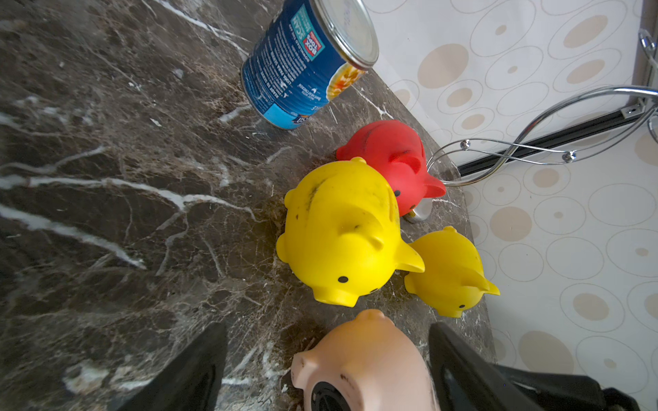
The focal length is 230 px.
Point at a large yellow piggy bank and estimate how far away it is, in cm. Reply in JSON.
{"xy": [341, 246], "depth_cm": 16.0}
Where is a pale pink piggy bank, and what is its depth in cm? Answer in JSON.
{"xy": [364, 370], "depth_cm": 15.5}
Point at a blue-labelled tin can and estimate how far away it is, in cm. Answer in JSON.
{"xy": [316, 49], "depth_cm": 17.8}
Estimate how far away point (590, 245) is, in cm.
59.7
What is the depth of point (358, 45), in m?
0.191
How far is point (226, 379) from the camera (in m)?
0.164
